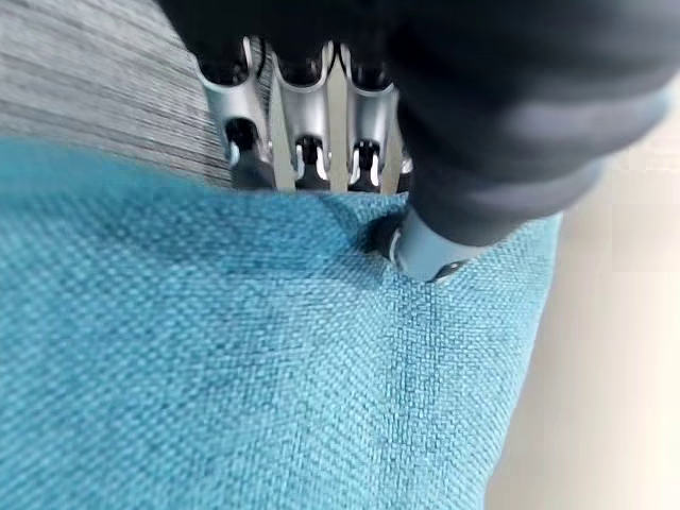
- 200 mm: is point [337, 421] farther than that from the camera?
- no
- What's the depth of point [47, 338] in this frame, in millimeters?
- It's about 74 mm away.
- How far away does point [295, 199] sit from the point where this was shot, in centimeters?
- It's about 9.9 cm away.
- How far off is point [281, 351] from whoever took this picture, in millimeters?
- Roughly 92 mm.
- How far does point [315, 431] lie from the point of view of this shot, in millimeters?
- 94 mm or so.
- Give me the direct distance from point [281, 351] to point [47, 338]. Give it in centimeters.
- My estimate is 5.2 cm.
